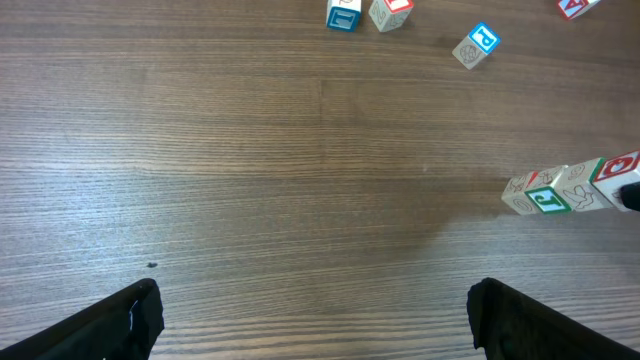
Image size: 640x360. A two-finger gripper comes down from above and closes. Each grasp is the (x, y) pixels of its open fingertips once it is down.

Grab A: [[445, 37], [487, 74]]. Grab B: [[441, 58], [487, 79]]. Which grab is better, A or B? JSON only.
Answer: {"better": "A", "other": "slips"}

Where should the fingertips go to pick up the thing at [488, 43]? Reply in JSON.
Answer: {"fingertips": [[454, 34], [487, 66]]}

